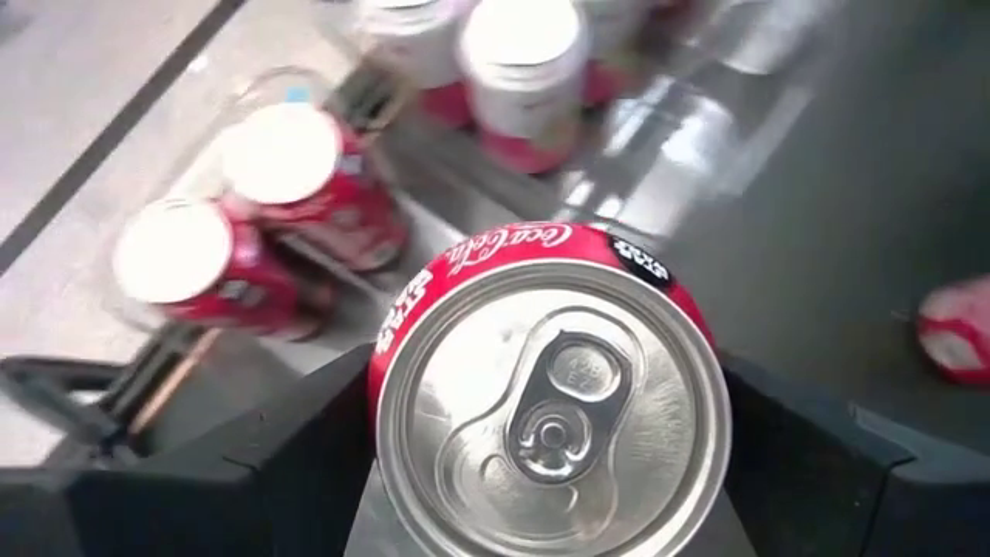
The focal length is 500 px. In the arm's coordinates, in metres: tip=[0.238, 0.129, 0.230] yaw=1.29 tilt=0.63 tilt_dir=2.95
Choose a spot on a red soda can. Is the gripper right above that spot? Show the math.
Red soda can: pixel (953, 314)
Spot straight below the gripper: (545, 371)
Gap right in the picture ≈ 0.239 m
Gap up in the picture ≈ 0.049 m
Picture right, in the arm's axes = (cos(yaw), sin(yaw)) = (cos(1.29), sin(1.29)) = (0.277, 0.961)
Picture up, in the arm's axes = (-sin(yaw), cos(yaw)) = (-0.961, 0.277)
Move = gap right × picture right + gap up × picture up = 0.239 × (0.277, 0.961) + 0.049 × (-0.961, 0.277) = (0.019, 0.243) m
New position = tip + move = (0.238, 0.129) + (0.019, 0.243) = (0.257, 0.372) m
Distance to move = √(0.019² + 0.243²) = 0.244 m
Lined up (within 0.02 m)? 0.244 ≥ 0.02, so no
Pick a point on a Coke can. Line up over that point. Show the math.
Coke can: pixel (197, 269)
Spot straight below the gripper: (545, 371)
Gap right in the picture ≈ -0.164 m
Gap up in the picture ≈ 0.060 m
Picture right, in the arm's axes = (cos(yaw), sin(yaw)) = (cos(1.29), sin(1.29)) = (0.277, 0.961)
Picture up, in the arm's axes = (-sin(yaw), cos(yaw)) = (-0.961, 0.277)
Move = gap right × picture right + gap up × picture up = -0.164 × (0.277, 0.961) + 0.060 × (-0.961, 0.277) = (-0.103, -0.141) m
New position = tip + move = (0.238, 0.129) + (-0.103, -0.141) = (0.135, -0.012) m
Distance to move = √((-0.103)² + (-0.141)²) = 0.175 m
Lined up before moving (within 0.02 m)? 0.175 ≥ 0.02, so no
